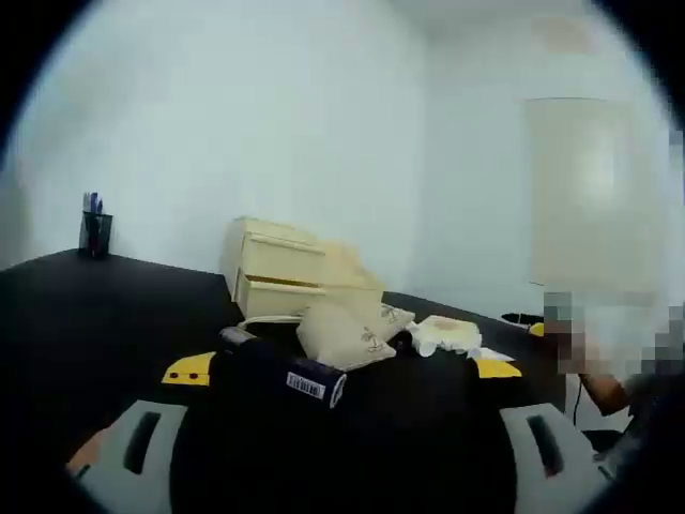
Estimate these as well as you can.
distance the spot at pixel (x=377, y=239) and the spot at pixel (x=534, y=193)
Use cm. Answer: Around 61.6 centimeters.
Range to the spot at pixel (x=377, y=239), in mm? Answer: Around 831 millimeters.
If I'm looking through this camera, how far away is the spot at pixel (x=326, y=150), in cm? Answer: Around 66.4 centimeters.
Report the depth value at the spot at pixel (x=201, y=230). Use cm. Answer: Around 49.5 centimeters.
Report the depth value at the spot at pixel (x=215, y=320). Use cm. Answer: Around 24.6 centimeters.
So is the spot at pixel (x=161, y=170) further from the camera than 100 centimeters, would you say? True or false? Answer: False.
